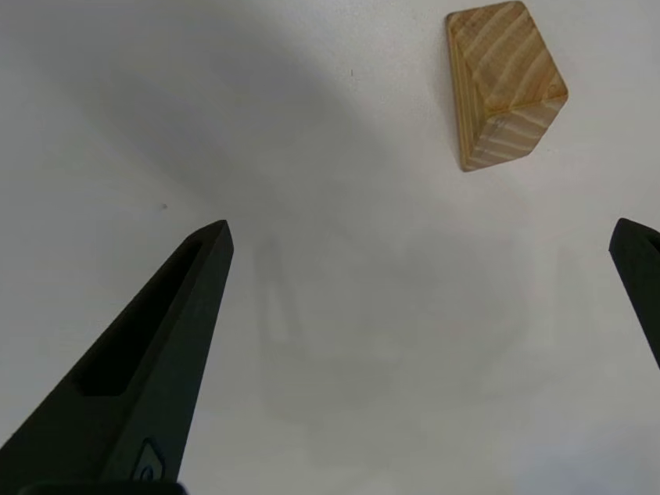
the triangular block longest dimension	0.047 meters
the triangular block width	0.031 meters
